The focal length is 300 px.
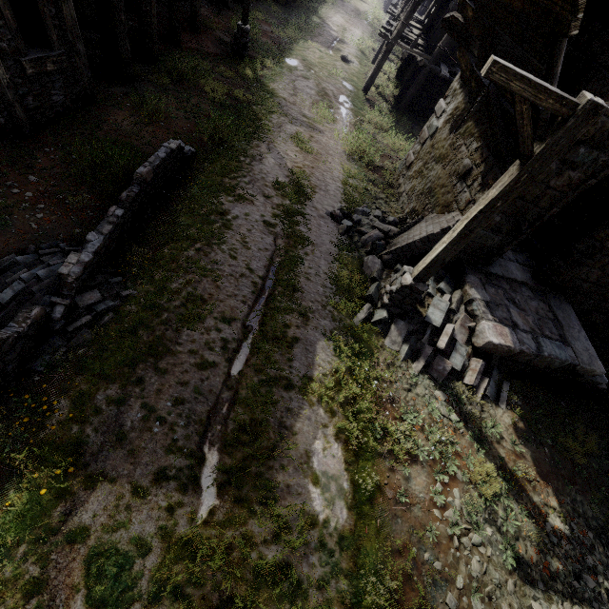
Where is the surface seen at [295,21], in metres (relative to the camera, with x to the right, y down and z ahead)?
(-0.63, -19.60, 21.08)

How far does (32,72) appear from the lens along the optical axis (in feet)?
21.4

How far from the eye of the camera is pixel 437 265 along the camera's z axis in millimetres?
5988

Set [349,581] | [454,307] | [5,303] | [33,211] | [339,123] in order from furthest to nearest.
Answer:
[339,123]
[454,307]
[33,211]
[5,303]
[349,581]

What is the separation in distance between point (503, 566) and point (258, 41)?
22924mm

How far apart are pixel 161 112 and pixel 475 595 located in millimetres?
13159

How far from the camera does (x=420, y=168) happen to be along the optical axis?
1034cm

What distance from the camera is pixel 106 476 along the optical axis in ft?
11.8

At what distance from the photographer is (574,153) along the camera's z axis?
5512 millimetres

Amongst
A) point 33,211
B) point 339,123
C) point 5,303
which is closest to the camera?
point 5,303

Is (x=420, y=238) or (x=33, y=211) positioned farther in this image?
(x=420, y=238)

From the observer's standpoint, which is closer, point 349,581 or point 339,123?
point 349,581

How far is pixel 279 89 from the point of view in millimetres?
13656

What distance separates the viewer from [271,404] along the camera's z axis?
4.86m

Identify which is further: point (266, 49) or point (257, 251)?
point (266, 49)

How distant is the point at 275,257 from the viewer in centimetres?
707

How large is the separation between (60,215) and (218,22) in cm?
1695

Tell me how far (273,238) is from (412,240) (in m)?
3.61

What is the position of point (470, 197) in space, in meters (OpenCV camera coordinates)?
(4.13, -2.67, 7.58)

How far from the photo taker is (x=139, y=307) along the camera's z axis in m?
4.69

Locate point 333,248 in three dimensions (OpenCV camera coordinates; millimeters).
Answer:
(753, -1445, 7902)

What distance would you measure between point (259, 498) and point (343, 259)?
17.6 ft

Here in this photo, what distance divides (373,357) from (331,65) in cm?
2005
